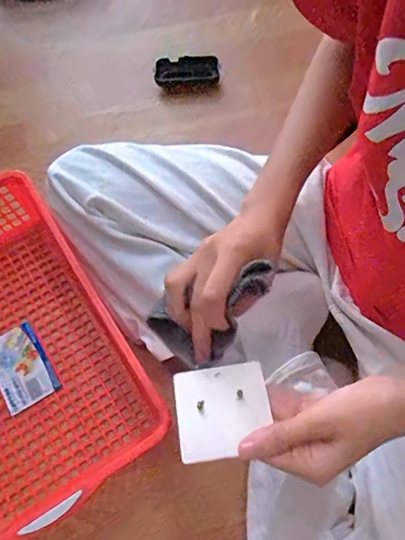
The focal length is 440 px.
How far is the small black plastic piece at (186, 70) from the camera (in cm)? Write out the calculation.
Edges: (153, 73), (219, 69)
Real size: about 11.3 cm
Size in pixels = sqrt((219 - 153)^2 + (73 - 69)^2) = 66 px
Depth = focal length * real size / size in pixels = 440 * 11.3 / 66 = 75.3 cm
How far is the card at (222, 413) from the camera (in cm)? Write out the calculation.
Edges: (177, 420), (270, 406)
Real size: about 7.1 cm
Size in pixels = sqrt((270 - 177)^2 + (420 - 406)^2) = 94 px
Depth = focal length * real size / size in pixels = 440 * 7.1 / 94 = 33.2 cm
